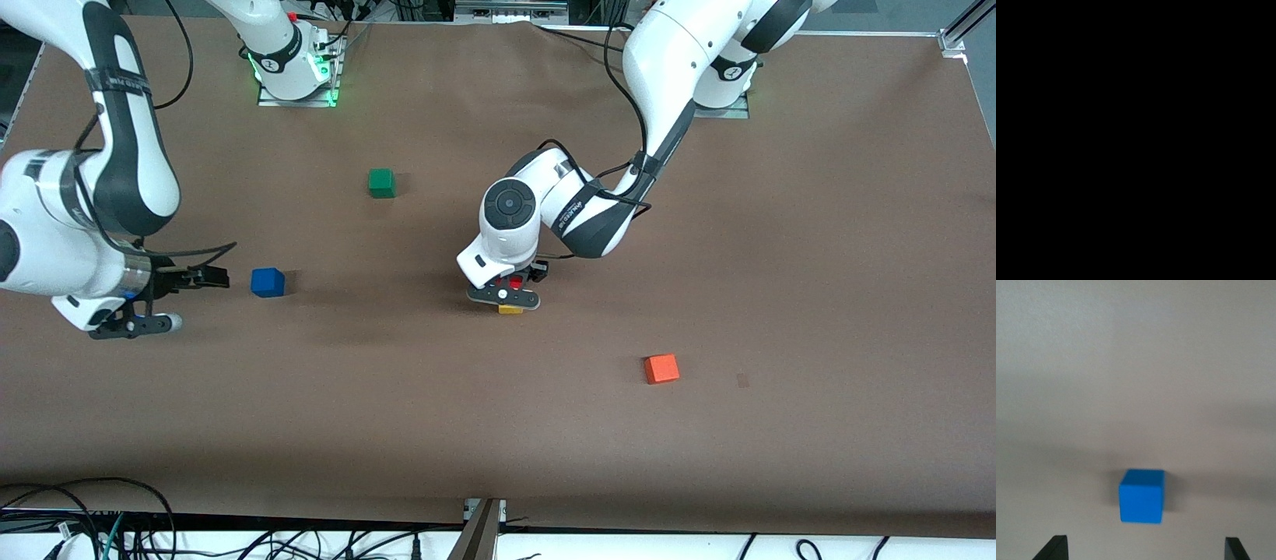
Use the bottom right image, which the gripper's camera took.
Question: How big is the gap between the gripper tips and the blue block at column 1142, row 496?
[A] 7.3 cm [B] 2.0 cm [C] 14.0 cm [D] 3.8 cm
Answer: [C]

